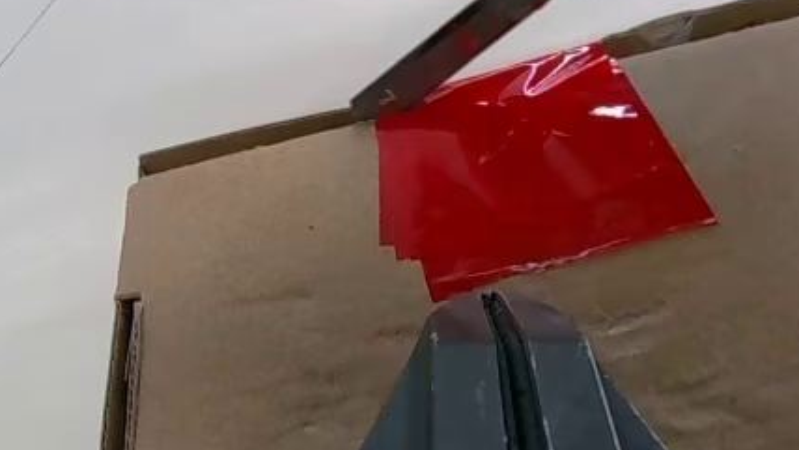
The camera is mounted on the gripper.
Does the width of the red tape exceed 70 mm? Return a boolean. false
Find the depth of the red tape. [mm] 128 mm
